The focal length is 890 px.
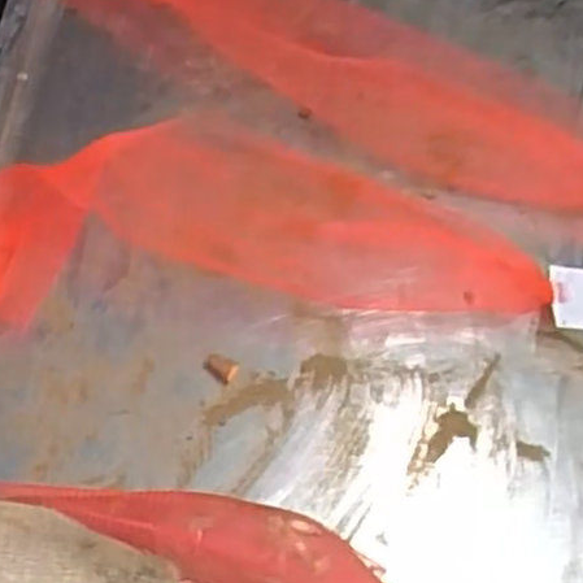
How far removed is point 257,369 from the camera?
0.49m

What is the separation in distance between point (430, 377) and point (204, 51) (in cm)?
27.0

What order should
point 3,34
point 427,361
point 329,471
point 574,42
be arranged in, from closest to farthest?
point 329,471
point 427,361
point 3,34
point 574,42

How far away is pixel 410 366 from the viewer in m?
0.50

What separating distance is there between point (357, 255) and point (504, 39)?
216 mm

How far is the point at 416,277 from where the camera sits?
539mm

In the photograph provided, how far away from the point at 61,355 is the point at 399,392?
184 millimetres

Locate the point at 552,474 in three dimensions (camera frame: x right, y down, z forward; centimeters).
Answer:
(13.2, 9.5, 47.7)

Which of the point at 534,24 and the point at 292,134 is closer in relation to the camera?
the point at 292,134

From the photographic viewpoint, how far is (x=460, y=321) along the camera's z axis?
1.728ft

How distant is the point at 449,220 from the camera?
56.3 cm

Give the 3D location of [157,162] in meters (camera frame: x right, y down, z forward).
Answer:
(-0.081, -0.076, 0.544)

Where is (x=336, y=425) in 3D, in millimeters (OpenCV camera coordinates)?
(24, 71, 478)

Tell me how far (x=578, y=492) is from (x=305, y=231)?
20.6 cm

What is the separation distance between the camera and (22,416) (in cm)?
45.3

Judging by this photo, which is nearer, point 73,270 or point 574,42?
point 73,270

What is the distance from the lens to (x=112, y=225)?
51.6cm

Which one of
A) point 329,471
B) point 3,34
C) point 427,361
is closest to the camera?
point 329,471

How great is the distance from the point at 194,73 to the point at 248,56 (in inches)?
1.45

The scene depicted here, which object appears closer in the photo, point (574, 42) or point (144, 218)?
point (144, 218)

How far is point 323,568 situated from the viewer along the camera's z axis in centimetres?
38.5

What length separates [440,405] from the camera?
1.610ft

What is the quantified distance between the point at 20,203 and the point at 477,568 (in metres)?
0.32
